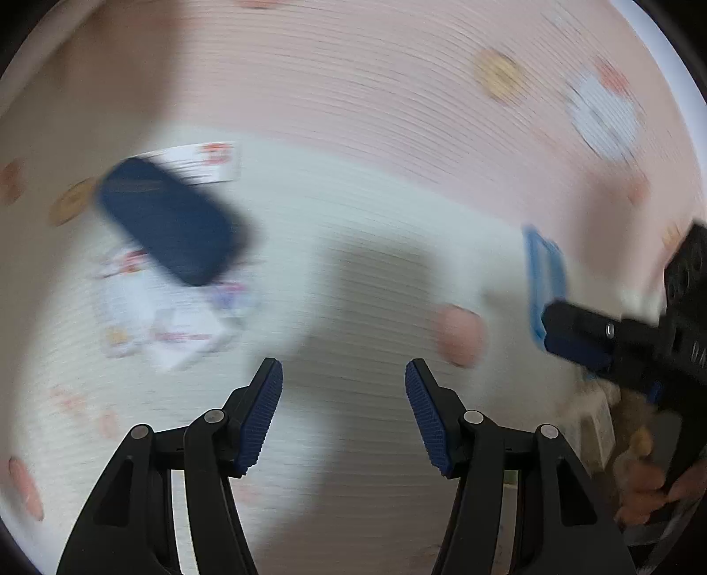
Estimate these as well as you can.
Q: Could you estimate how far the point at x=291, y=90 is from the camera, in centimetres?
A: Approx. 21.8 cm
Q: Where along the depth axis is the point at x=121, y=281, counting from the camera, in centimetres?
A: Approx. 15.5 cm
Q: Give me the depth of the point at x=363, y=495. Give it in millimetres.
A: Approx. 147 mm
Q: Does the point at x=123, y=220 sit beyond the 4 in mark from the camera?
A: Yes
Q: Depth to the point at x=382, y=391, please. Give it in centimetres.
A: Approx. 18.0 cm
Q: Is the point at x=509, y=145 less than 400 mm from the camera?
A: Yes
